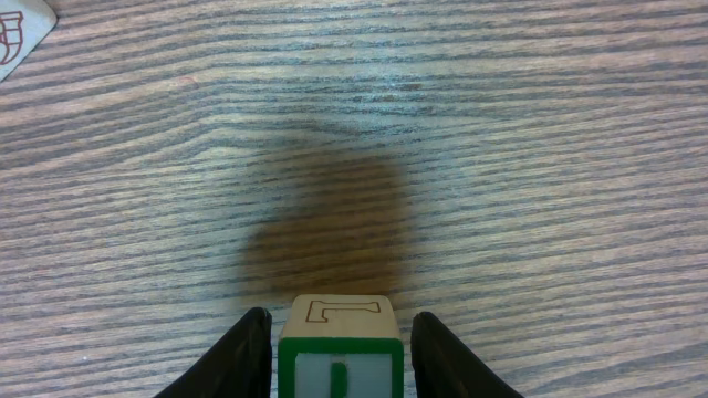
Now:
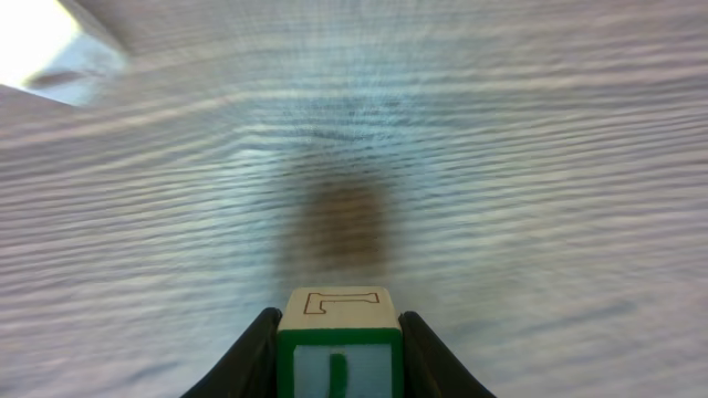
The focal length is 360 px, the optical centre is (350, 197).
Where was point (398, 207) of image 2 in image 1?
[416, 222]
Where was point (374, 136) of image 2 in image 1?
[387, 129]
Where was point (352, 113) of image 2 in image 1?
[358, 98]
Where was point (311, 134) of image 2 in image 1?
[304, 126]
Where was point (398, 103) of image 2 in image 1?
[419, 85]
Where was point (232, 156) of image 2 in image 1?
[199, 156]
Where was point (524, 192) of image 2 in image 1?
[579, 204]
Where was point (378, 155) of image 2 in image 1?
[392, 155]
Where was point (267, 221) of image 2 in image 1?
[247, 241]
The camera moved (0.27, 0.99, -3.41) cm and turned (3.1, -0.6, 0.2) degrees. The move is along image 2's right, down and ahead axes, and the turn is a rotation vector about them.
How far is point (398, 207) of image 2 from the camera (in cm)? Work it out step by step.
In image 1: (416, 222)
Lens distortion: small
With the camera's turn undone = (416, 222) rotated by (-3.1, 0.6, -0.2) degrees = (420, 241)
Disparity in y = 241 - 207 = 34 px
Pixels from centre = 241 - 197 = 44 px
Depth = (focal length × move down - pixels from centre × move ahead) / disparity = (360 × 0.99 - 44 × (-3.41)) / 34 = (356.4 - (-150.04)) / 34 = 506.44 / 34 = 14.9 cm
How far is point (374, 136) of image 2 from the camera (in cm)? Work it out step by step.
In image 1: (387, 129)
Lens distortion: small
With the camera's turn undone = (387, 129) rotated by (-3.1, 0.6, -0.2) degrees = (390, 149)
Disparity in x = 390 - 374 = 16 px
Pixels from centre = 390 - 350 = 40 px
Depth = (focal length × move right - pixels from centre × move ahead) / disparity = (360 × 0.27 - 40 × (-3.41)) / 16 = (97.2 - (-136.4)) / 16 = 233.6 / 16 = 14.6 cm
